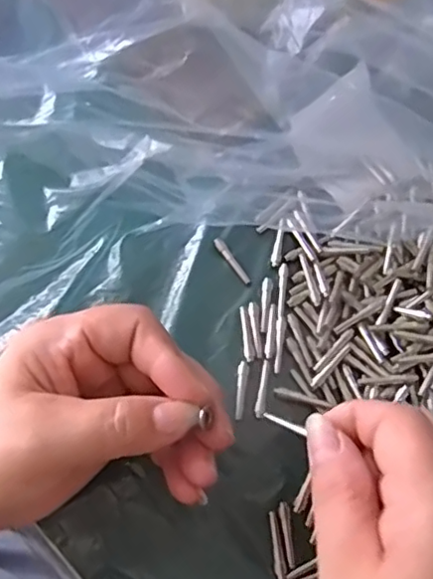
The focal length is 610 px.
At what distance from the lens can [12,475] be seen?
8.84 inches

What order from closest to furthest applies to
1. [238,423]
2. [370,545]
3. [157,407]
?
1. [370,545]
2. [157,407]
3. [238,423]

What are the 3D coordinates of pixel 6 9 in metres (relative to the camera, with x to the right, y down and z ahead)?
(-0.083, -0.110, 0.238)

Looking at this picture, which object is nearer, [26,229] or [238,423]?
[26,229]

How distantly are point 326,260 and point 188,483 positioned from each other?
14.4 cm

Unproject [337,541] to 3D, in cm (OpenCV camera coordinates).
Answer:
(4.3, 9.1, 21.9)

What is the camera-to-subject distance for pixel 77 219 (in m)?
0.28

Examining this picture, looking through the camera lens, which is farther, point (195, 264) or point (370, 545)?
point (195, 264)

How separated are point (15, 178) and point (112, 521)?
0.17 m

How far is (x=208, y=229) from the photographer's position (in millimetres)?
330

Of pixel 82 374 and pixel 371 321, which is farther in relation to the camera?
pixel 371 321

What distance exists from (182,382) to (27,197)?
110 mm

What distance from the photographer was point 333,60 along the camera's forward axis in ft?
1.06

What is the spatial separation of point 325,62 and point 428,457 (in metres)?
0.21

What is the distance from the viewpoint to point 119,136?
0.27 m

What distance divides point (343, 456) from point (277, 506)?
71 millimetres

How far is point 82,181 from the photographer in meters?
0.28

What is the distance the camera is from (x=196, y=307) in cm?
32.0

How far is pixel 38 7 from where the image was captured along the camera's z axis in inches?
9.79

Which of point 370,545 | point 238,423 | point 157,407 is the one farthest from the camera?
point 238,423

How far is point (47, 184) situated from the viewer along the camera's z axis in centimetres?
27.4

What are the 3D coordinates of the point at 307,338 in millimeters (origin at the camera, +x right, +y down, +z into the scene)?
(47, 26, 316)

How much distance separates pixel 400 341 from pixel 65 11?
0.723 feet
